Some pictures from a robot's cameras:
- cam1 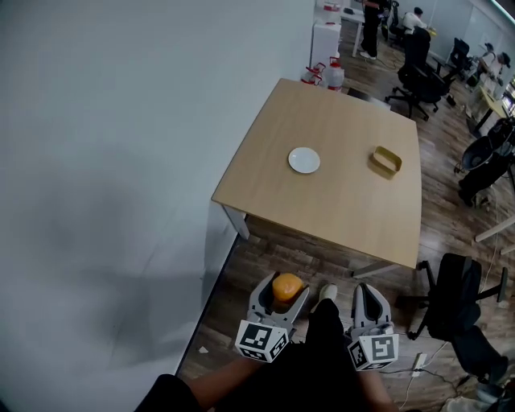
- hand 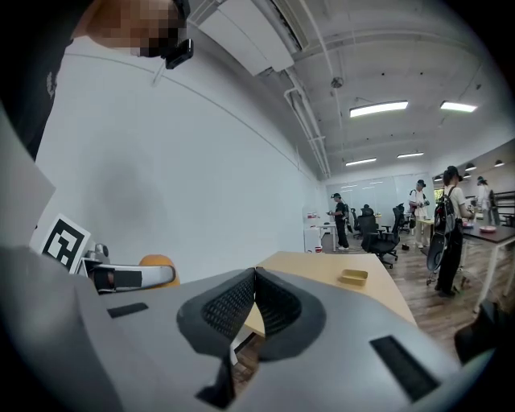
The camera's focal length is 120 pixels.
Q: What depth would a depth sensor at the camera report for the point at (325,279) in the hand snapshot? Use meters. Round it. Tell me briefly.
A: 0.6m.
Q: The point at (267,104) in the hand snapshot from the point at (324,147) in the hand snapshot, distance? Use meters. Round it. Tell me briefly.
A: 1.7m or so.
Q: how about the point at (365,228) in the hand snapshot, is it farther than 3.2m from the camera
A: no
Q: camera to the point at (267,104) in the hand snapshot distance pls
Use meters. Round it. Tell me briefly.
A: It's about 1.6m away.
